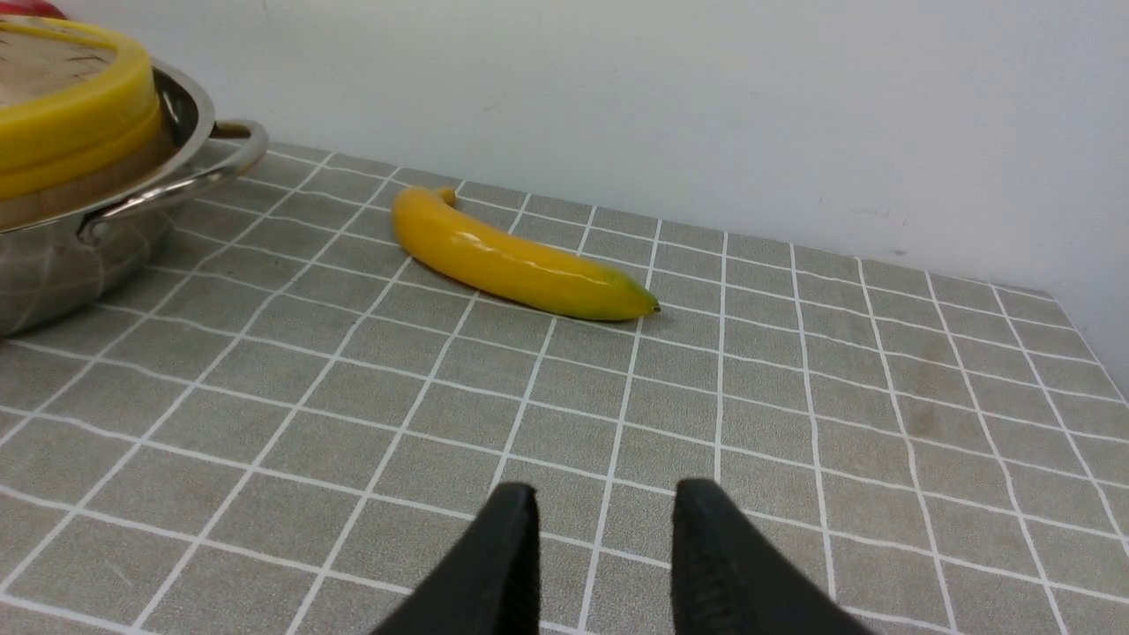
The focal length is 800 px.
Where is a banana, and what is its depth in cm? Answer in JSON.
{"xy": [520, 259], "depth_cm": 46.2}
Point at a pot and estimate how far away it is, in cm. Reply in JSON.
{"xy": [53, 257], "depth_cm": 35.7}
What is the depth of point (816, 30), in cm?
51.7
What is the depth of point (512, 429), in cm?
38.5
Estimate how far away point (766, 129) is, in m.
0.559
